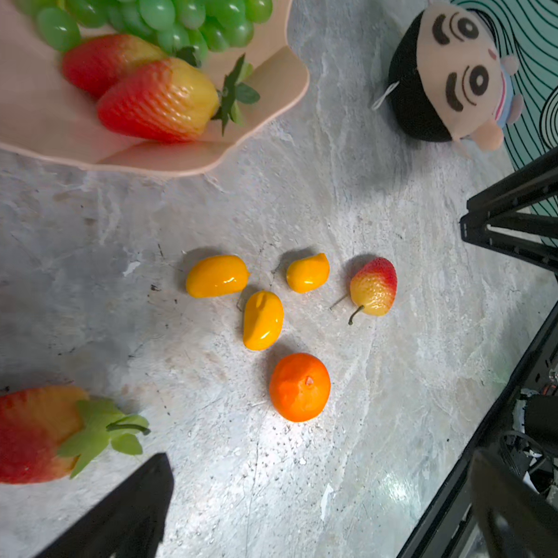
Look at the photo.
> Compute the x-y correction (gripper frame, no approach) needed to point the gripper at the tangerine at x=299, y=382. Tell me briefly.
Move the gripper 1.5 centimeters left and 5.6 centimeters down.
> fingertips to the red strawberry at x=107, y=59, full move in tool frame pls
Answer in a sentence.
The gripper should go 11.5 centimeters left, 11.4 centimeters up and 13.9 centimeters forward.
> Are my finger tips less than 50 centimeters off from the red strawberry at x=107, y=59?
Yes
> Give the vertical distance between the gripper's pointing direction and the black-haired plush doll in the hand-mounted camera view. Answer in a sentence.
The gripper's vertical error to the black-haired plush doll, expressed in its own frame, is 10.2 centimeters up.
